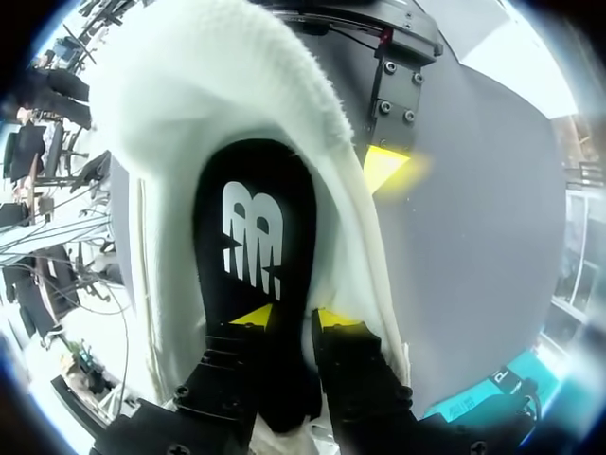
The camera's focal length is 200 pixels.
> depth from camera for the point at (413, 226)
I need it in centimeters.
Close to 11.9 cm.
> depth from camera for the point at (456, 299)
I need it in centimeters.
Close to 12.3 cm.
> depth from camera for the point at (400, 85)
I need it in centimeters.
Close to 6.2 cm.
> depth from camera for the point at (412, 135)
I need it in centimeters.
Close to 7.0 cm.
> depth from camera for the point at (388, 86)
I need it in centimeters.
Close to 6.3 cm.
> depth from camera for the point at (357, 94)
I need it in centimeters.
Close to 11.0 cm.
